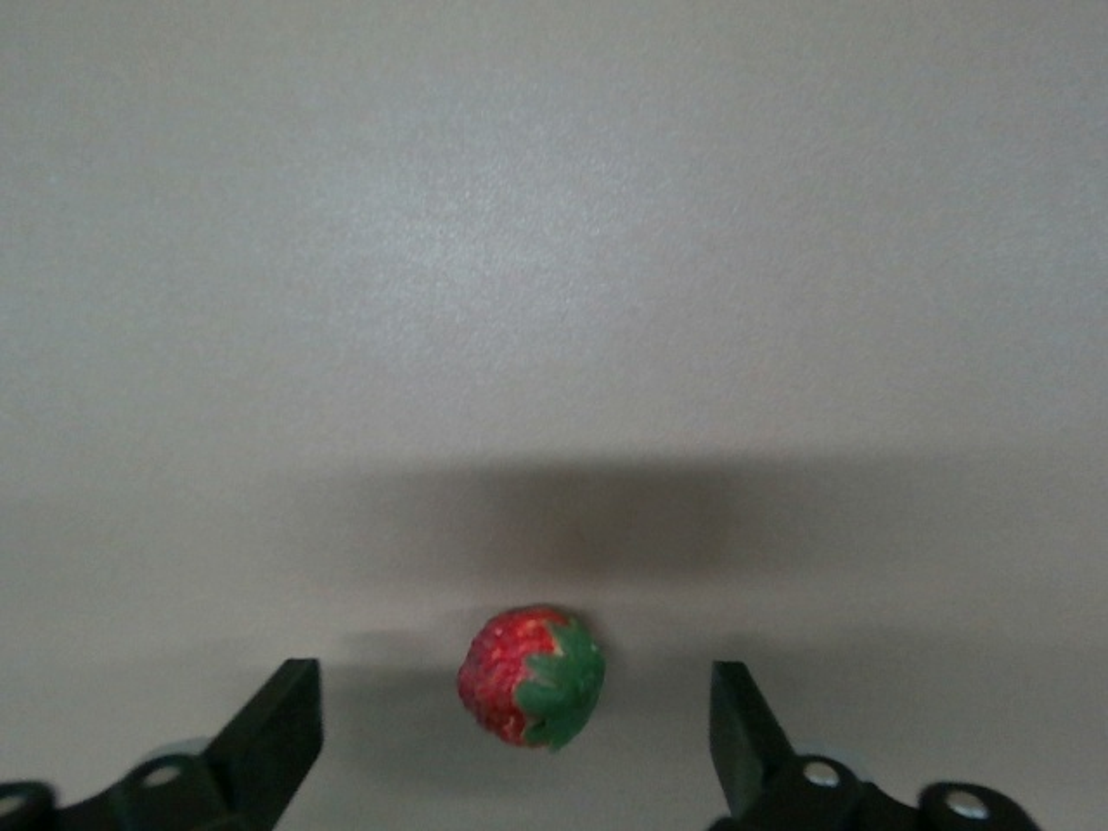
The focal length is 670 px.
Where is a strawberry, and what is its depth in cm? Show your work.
Location: (532, 670)
Edges: (500, 739), (564, 612)
Size in pixels = √((564 - 500)² + (739 - 612)²) = 142 px
True size ≈ 3.2 cm
Distance = focal length · true size / size in pixels = 670 · 3.2 / 142 = 15.1 cm
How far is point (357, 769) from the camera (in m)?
0.176
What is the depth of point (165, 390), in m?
0.170
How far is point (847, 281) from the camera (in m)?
0.164
